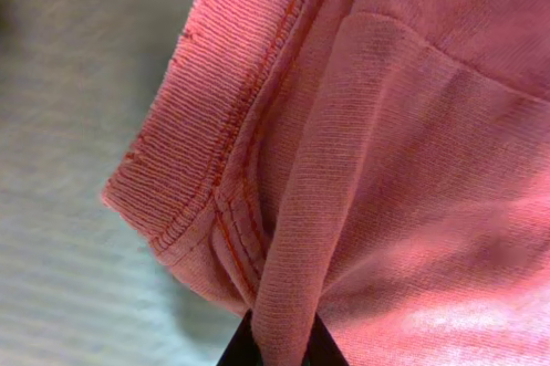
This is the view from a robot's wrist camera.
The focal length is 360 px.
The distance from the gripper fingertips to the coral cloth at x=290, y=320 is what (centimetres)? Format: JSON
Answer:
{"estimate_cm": 2.0}
